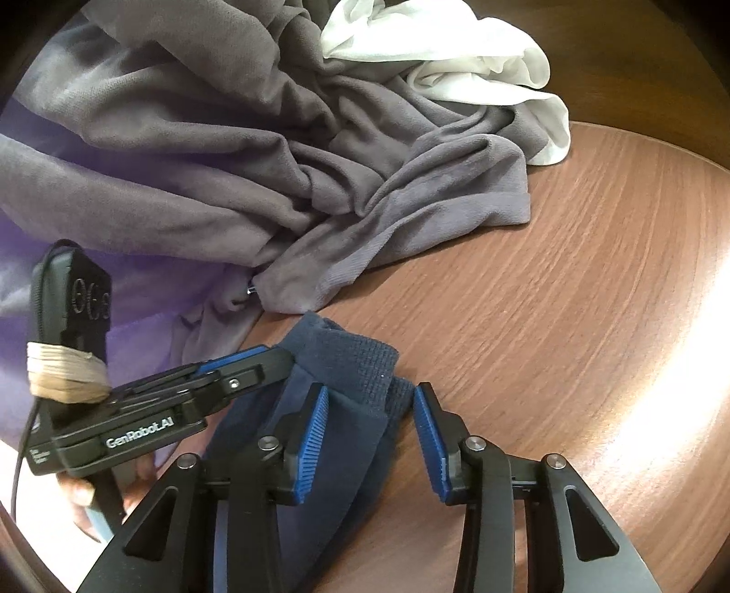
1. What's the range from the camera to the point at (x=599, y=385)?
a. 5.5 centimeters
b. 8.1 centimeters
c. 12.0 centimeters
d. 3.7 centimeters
b
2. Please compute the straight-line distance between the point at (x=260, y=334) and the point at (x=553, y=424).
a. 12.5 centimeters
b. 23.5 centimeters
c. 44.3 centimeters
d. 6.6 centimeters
b
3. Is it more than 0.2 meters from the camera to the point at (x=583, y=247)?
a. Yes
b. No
b
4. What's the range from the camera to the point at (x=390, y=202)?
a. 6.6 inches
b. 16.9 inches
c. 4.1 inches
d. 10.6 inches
a
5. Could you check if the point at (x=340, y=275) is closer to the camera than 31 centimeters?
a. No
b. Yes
b
